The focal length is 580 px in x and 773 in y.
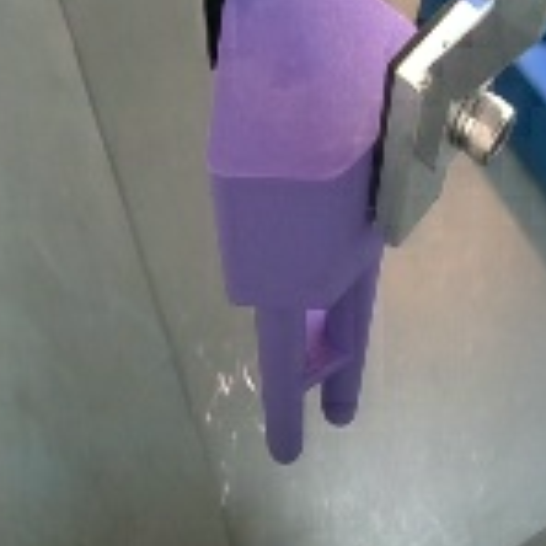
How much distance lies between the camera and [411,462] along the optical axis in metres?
0.331

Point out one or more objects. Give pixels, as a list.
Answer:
- prongs (315, 367)

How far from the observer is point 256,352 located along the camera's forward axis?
0.364 meters

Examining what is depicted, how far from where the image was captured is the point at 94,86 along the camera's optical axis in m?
0.473

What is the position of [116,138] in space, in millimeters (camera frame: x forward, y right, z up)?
(446, -122, 79)

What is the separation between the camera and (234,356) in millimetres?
362

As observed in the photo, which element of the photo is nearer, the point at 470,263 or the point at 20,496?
the point at 20,496

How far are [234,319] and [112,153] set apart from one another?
149 mm

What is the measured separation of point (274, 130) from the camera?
0.377 ft

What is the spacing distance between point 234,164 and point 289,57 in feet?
0.084

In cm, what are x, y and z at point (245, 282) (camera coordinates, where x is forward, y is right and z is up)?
(13.5, -0.6, -0.1)

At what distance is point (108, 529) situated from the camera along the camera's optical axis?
0.840 ft

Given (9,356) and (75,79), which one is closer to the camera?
(9,356)

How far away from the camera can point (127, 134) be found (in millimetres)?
448

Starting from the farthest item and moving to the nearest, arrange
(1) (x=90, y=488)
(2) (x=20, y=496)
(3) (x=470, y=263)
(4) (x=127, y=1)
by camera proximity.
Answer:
(4) (x=127, y=1)
(3) (x=470, y=263)
(1) (x=90, y=488)
(2) (x=20, y=496)

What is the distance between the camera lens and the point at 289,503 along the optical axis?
321 mm

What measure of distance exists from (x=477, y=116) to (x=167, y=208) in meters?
0.332

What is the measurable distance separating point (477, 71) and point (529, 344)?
11.86 inches
